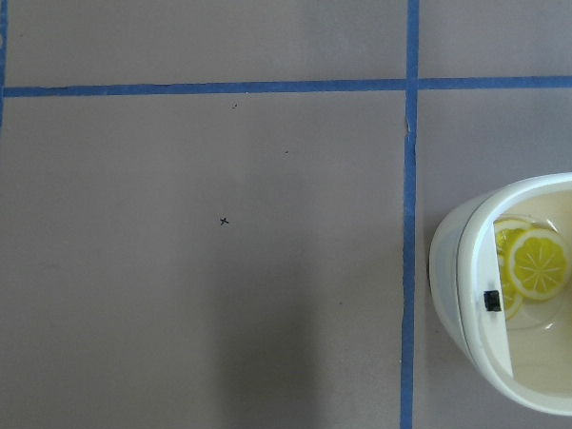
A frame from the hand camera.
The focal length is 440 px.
Operator: what's the real distance pixel (404,43) to pixel (340,409)
[centimeters] Number only.
Robot: 33.0
Operator: what's the real distance pixel (128,334) to pixel (528,280)
[centimeters] Number only.
Robot: 35.7
Operator: what's the real distance pixel (213,241) to pixel (503,137)
[centimeters] Number only.
Robot: 27.3
Operator: For this image, is pixel (128,325) less than 70 cm away from the camera? Answer yes or no.
Robot: yes
Operator: what is distance of pixel (404,43) to the camera
[centimeters] Number only.
Robot: 39.2
Operator: How far does pixel (213,241) lie from the point of view of this shot (centimeters)? Number only.
Robot: 40.8
Operator: How far from the camera would you say pixel (503,137) is (centimeters)? Number only.
Robot: 37.8
